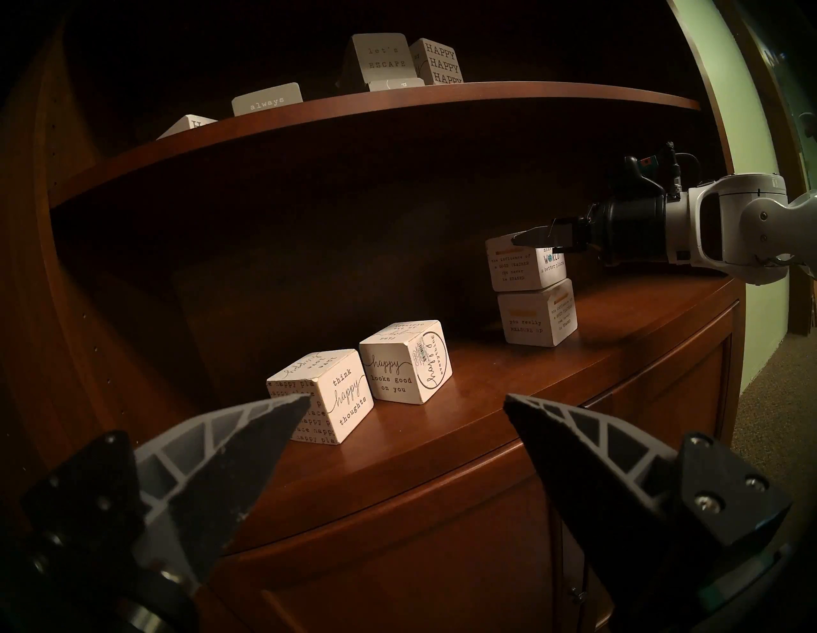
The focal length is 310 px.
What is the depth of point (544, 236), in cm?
33.8
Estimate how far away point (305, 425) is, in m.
0.321
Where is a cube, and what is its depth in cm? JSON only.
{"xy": [333, 376], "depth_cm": 31.6}
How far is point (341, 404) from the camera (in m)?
0.320
